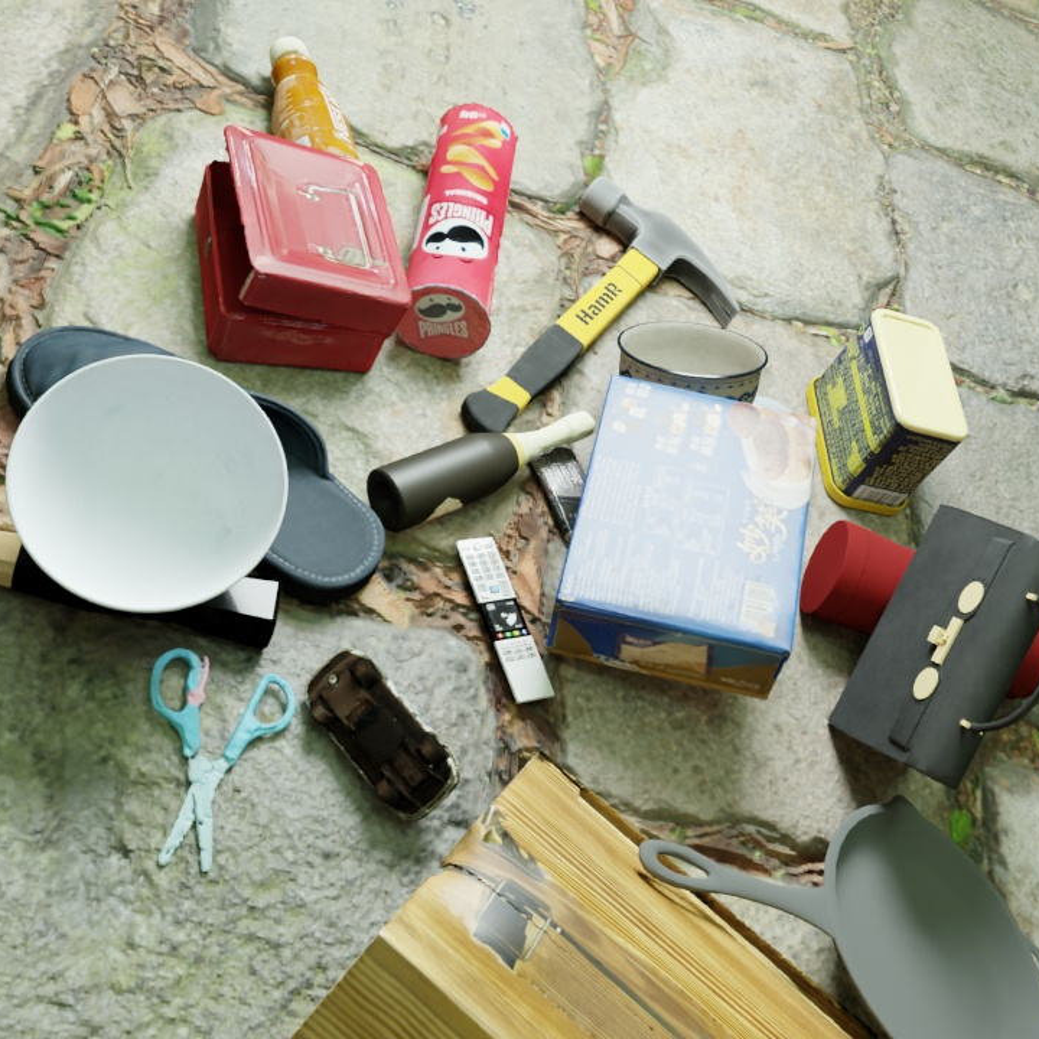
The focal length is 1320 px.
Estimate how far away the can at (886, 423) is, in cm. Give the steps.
Opposite edges: (884, 308), (884, 514)
Physical span across the line of sight ≈ 17.1 cm
Span in pixels = 514 − 308 = 206 px
Depth = focal length × physical span / span in pixels = 1320 × 17.1 / 206 = 109.6 cm
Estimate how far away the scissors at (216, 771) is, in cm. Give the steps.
Opposite edges: (206, 657), (206, 872)
Physical span across the line of sight ≈ 12.3 cm
Span in pixels = 872 − 657 = 215 px
Depth = focal length × physical span / span in pixels = 1320 × 12.3 / 215 = 75.5 cm
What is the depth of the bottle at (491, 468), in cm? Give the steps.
Opposite edges: (370, 506), (595, 421)
Physical span across the line of sight ≈ 17.0 cm
Span in pixels = √((595 − 370)² + (506 − 421)²) = 241 px
Depth = focal length × physical span / span in pixels = 1320 × 17.0 / 241 = 93.1 cm
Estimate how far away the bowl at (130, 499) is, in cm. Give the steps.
Opposite edges: (5, 483), (288, 483)
Physical span across the line of sight ≈ 15.9 cm
Span in pixels = 288 − 5 = 283 px
Depth = focal length × physical span / span in pixels = 1320 × 15.9 / 283 = 74.2 cm
